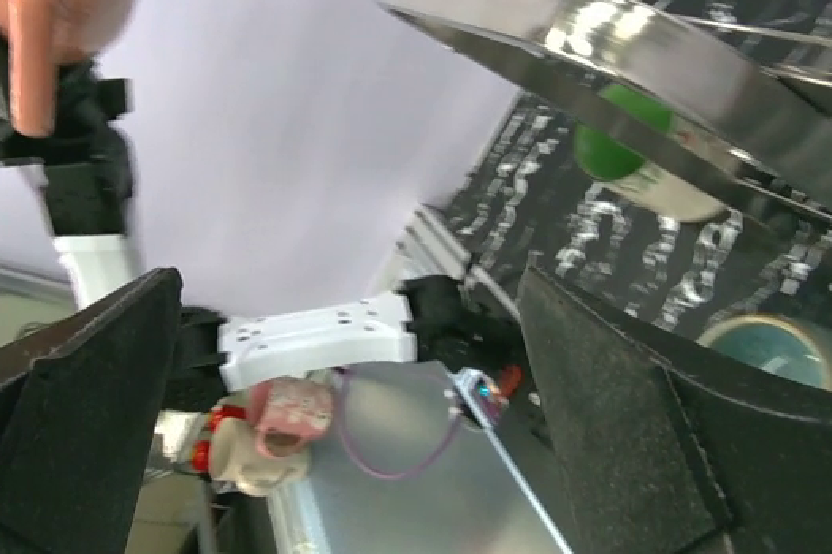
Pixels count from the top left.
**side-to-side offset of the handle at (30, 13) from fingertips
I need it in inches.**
5.0 in to the left.

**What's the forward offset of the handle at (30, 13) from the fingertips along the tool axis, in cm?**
13.0 cm.

